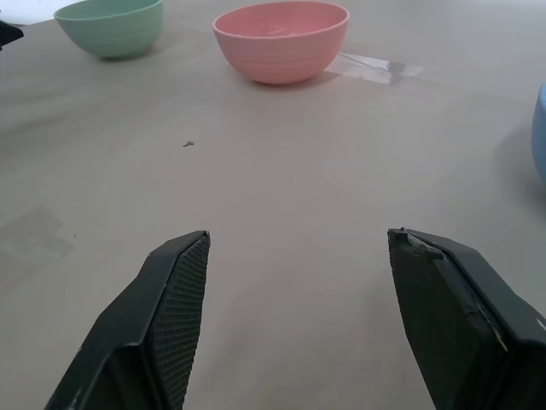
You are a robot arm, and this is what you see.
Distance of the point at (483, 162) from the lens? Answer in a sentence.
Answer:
The range from the camera to the point at (483, 162) is 23 centimetres.
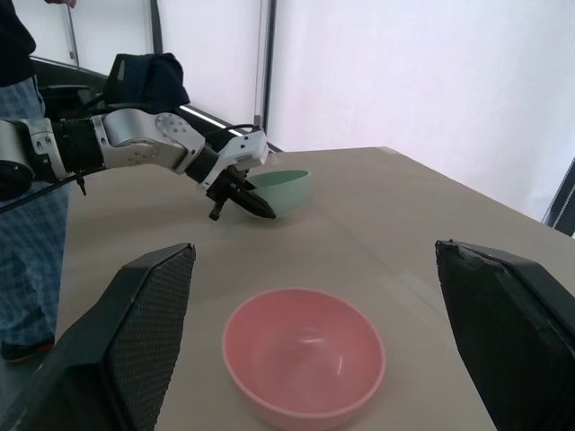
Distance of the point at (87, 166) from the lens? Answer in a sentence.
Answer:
The range from the camera to the point at (87, 166) is 39 centimetres.
